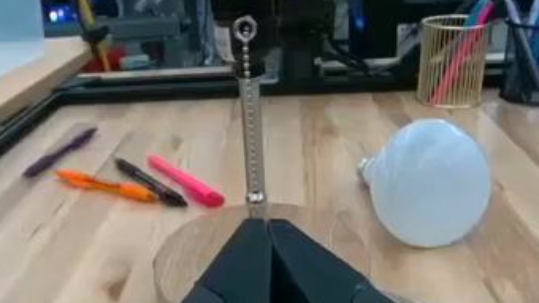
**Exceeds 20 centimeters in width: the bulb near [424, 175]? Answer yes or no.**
no

